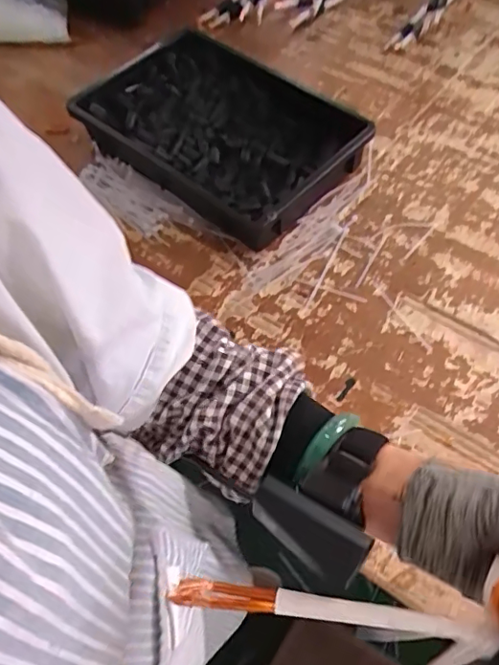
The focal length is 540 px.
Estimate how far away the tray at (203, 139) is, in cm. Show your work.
Edges: (125, 65), (325, 195)
Physical size ≈ 33.4 cm
Size in pixels = √((325 - 125)² + (195 - 65)²) = 239 px
Depth = focal length × physical size / size in pixels = 540 × 33.4 / 239 = 75.5 cm
